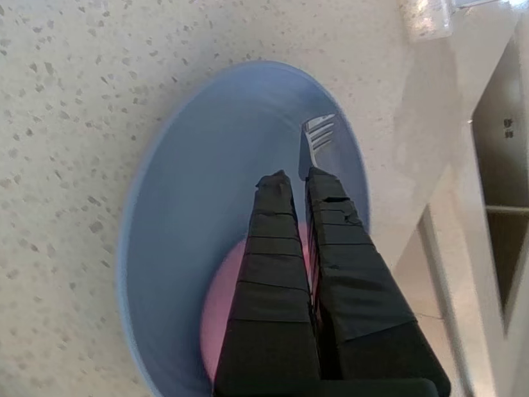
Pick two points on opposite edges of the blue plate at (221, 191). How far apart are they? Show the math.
Physical size ≈ 15.8 cm
Edges: (139, 369), (281, 63)
Apparent size = √((281 - 139)² + (369 - 63)²) = 337 px
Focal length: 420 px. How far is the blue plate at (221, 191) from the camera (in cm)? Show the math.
Distance from the camera = focal length × physical size / apparent size = 420 × 15.8 / 337 = 19.7 cm
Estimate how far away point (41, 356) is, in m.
0.164
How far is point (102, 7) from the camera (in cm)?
17.3
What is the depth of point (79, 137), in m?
0.170
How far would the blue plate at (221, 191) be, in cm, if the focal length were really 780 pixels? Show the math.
Distance from the camera = focal length × physical size / apparent size = 780 × 15.8 / 337 = 36.6 cm
